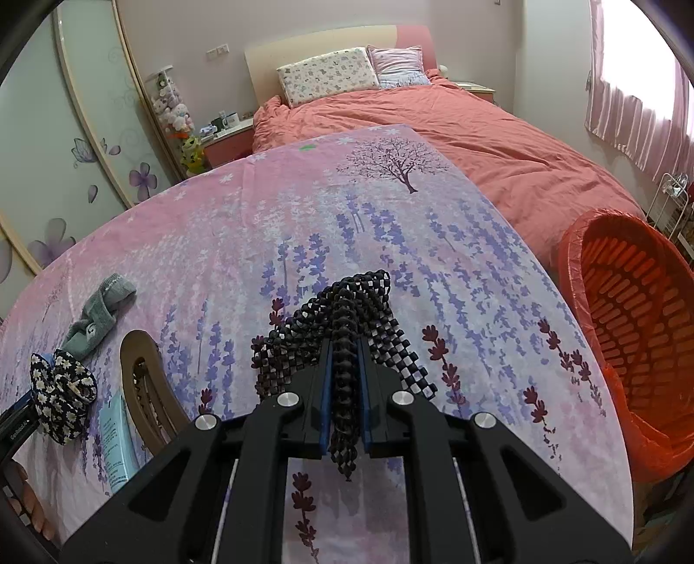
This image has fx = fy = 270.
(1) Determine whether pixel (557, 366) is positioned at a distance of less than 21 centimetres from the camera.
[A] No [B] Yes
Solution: B
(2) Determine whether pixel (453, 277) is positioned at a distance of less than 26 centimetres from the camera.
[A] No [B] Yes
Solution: B
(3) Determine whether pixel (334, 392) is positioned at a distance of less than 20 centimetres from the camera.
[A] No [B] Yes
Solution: B
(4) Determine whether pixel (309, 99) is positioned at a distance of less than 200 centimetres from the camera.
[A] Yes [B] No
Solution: A
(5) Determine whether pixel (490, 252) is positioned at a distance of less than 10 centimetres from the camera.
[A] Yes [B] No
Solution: B
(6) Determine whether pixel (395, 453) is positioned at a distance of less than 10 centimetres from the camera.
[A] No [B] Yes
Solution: B
